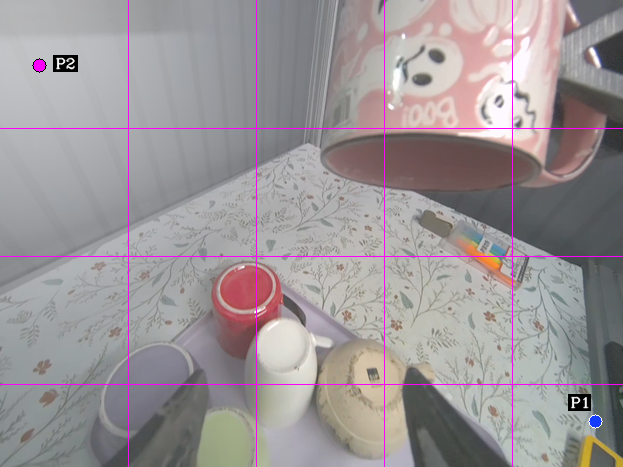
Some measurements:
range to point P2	32 cm
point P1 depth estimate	34 cm
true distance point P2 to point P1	81 cm
